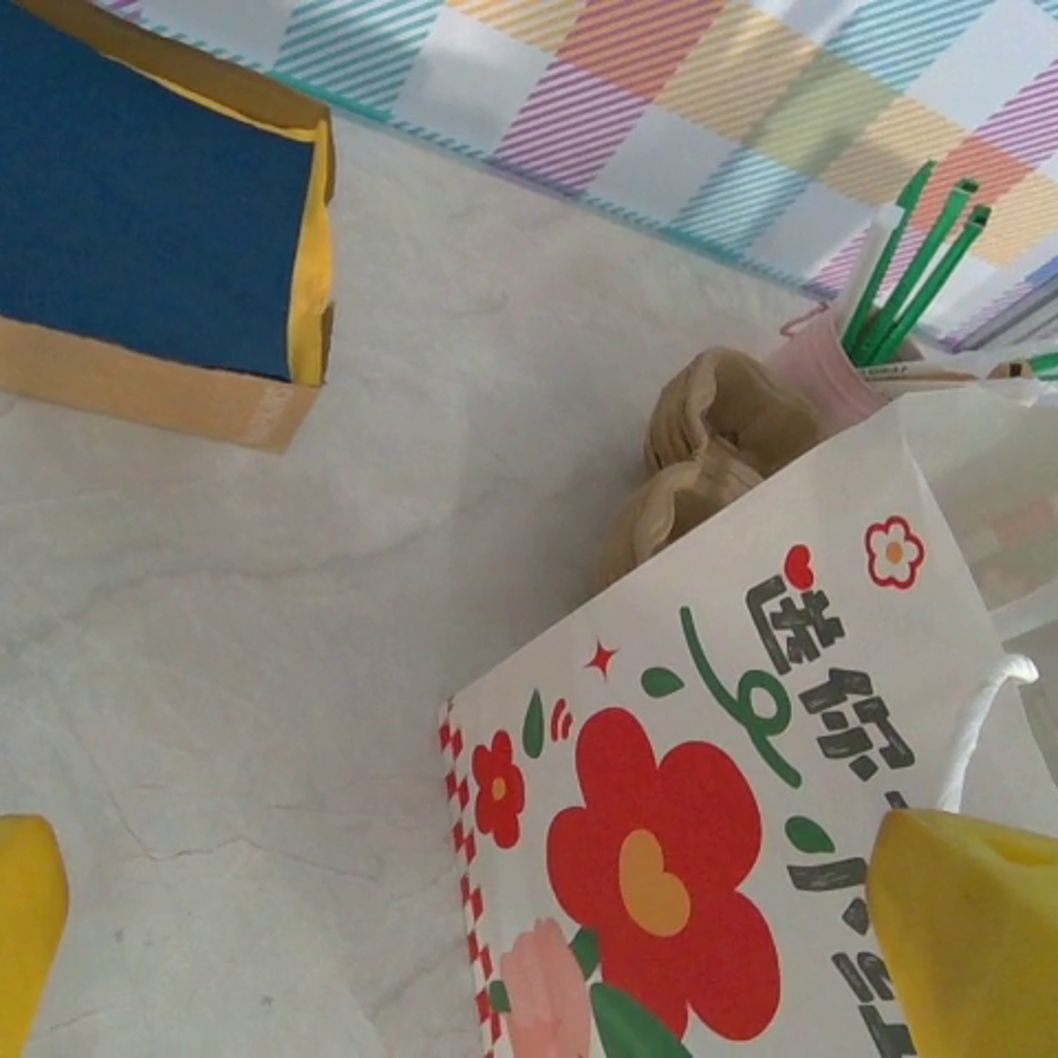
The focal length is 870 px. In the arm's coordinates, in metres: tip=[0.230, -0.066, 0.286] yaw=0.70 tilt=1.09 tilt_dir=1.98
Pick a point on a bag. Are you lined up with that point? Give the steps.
Bag: at (677, 772)
Where the gripper would land, going straight down: (84, 1008)
Gap right in the picture ≈ 0.140 m
Gap up in the picture ≈ 0.059 m
Picture right, in the arm's axes = (cos(yaw), sin(yaw)) = (cos(0.70), sin(0.70)) = (0.765, 0.644)
Picture up, in the arm's axes = (-sin(yaw), cos(yaw)) = (-0.644, 0.765)
Move = gap right × picture right + gap up × picture up = 0.140 × (0.765, 0.644) + 0.059 × (-0.644, 0.765) = (0.069, 0.135) m
Goal = tip + move = (0.230, -0.066) + (0.069, 0.135) = (0.299, 0.069) m
Distance to move = √(0.069² + 0.135²) = 0.152 m
Lined up (within 0.02 m)? 0.152 ≥ 0.02, so no
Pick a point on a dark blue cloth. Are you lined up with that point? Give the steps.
Dark blue cloth: at (16, 177)
Where the gripper would land, going straight down: (84, 1008)
Gap right in the picture ≈ -0.106 m
Gap up in the picture ≈ 0.332 m
Picture right, in the arm's axes = (cos(yaw), sin(yaw)) = (cos(0.70), sin(0.70)) = (0.765, 0.644)
Picture up, in the arm's axes = (-sin(yaw), cos(yaw)) = (-0.644, 0.765)
Move = gap right × picture right + gap up × picture up = -0.106 × (0.765, 0.644) + 0.332 × (-0.644, 0.765) = (-0.295, 0.186) m
Goal = tip + move = (0.230, -0.066) + (-0.295, 0.186) = (-0.065, 0.120) m
Distance to move = √((-0.295)² + 0.186²) = 0.349 m
Lined up (within 0.02 m)? 0.349 ≥ 0.02, so no
